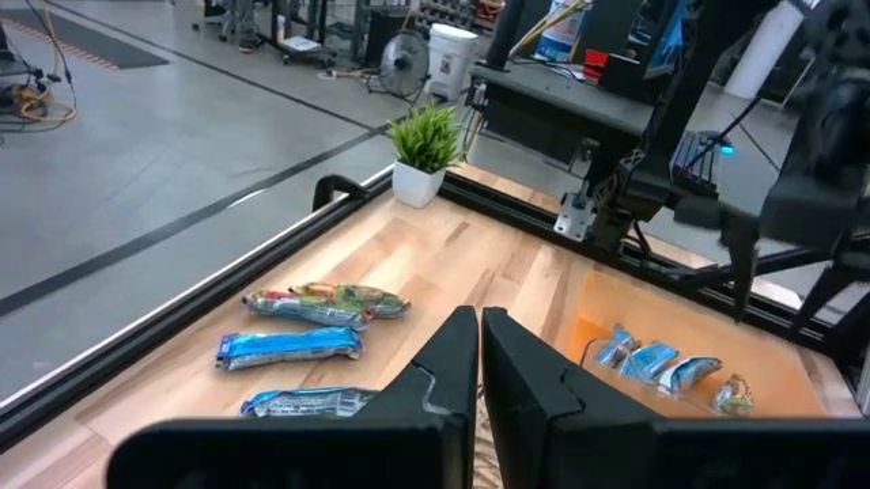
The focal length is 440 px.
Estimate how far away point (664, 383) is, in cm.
46.3
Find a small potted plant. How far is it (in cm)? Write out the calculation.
Position in the image: (427, 131)
Opposite edges: (425, 107), (425, 204)
Size in the image = 204 - 107 = 97 px
Physical size ≈ 15.0 cm
Distance from the camera = focal length × physical size / size in the image = 440 × 15.0 / 97 = 68.0 cm
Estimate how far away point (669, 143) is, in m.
0.60
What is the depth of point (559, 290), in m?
0.62
